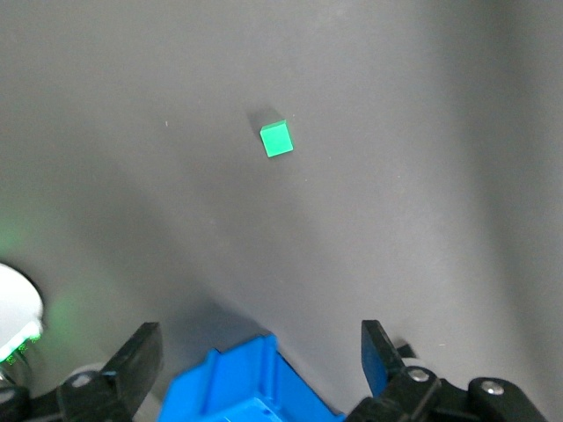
- Should the end effector go left or right so it's aligned with the blue bin @ (242,383)?
- Left.
- The green cube @ (275,139) closer than 45 centimetres to the fingertips? True or false?
- True.
- How far up or down in the gripper frame must the TCP shift to be aligned with the blue bin @ (242,383)? Round it. Say it as you would aloud.
- Down: twenty-five centimetres.
- I'd like the distance from the camera to the blue bin @ (242,383). Round it. Say it as you would aloud.
- Fifty-five centimetres.
